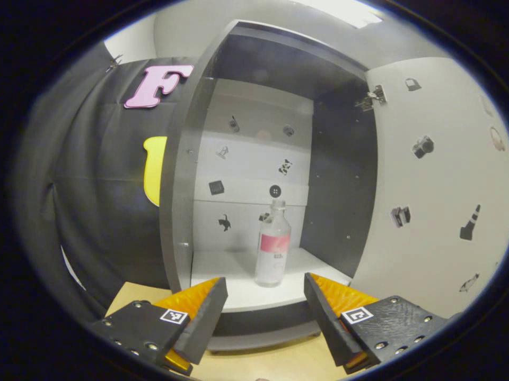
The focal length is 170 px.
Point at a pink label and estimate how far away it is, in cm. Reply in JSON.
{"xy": [274, 244], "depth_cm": 29.7}
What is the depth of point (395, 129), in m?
0.242
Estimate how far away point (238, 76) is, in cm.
41.4
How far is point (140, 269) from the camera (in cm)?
52.8
